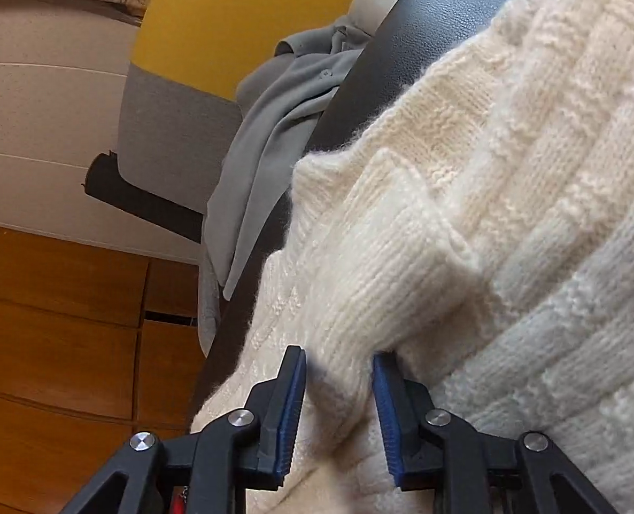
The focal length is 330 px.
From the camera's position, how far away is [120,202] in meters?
1.028

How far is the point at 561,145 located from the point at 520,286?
0.156ft

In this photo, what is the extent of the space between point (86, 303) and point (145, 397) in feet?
1.570

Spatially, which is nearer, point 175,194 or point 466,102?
point 466,102

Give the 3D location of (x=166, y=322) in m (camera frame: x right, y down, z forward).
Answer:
(-0.639, 0.270, 1.271)

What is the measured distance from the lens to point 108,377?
3.321ft

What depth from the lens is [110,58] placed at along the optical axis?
30.42 inches

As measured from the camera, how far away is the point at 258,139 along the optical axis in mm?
586

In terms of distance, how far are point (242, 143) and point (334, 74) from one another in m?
0.234

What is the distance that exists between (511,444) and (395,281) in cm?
6.5

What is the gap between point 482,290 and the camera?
0.098 meters

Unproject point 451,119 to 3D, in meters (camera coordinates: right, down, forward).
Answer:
(0.057, -0.059, 0.124)

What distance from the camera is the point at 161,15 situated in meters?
0.568

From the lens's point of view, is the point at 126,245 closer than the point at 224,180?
No

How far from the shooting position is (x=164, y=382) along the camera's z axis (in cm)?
111.2

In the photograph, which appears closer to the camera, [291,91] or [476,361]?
[476,361]

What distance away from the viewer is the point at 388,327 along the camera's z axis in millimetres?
113

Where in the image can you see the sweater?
(533, 225)
